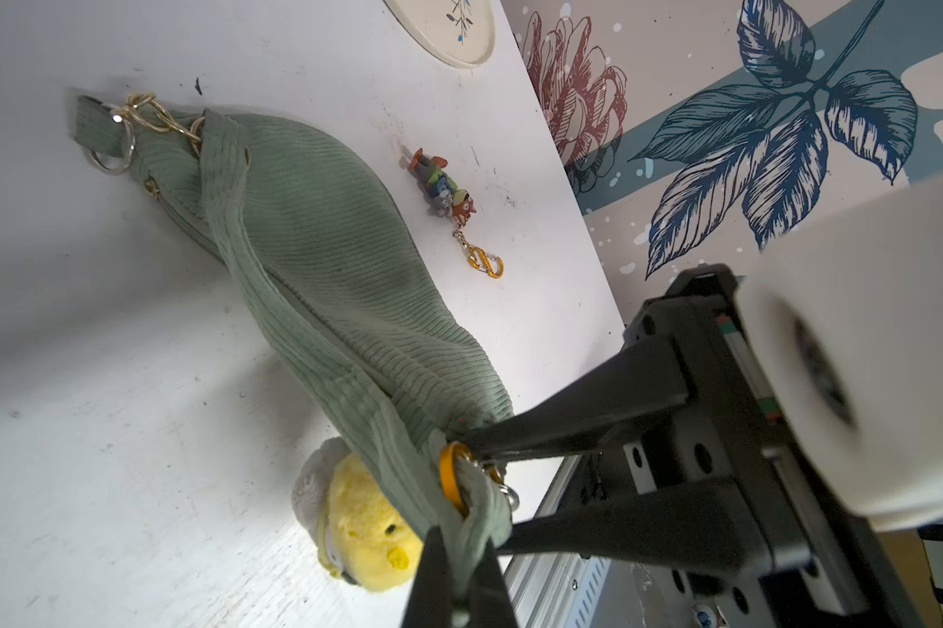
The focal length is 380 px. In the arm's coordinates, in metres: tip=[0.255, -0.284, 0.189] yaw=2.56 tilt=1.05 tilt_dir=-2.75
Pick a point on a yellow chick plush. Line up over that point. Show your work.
Yellow chick plush: pixel (373, 540)
Spot straight below the gripper: (240, 504)
Error right in the picture ≈ 0.011 m
Error up in the picture ≈ -0.006 m
Picture right, in the arm's axes = (cos(yaw), sin(yaw)) = (cos(2.56), sin(2.56)) = (-0.836, 0.549)
Picture up, in the arm's axes = (-sin(yaw), cos(yaw)) = (-0.549, -0.836)
Move = error right × picture right + error up × picture up = 0.011 × (-0.836, 0.549) + (-0.006) × (-0.549, -0.836) = (-0.006, 0.011) m
Goal = tip + move = (0.255, -0.284) + (-0.006, 0.011) = (0.249, -0.273) m
Distance to move = √((-0.006)² + 0.011²) = 0.013 m
Already lined up (within 0.02 m)? 0.013 < 0.02, so yes
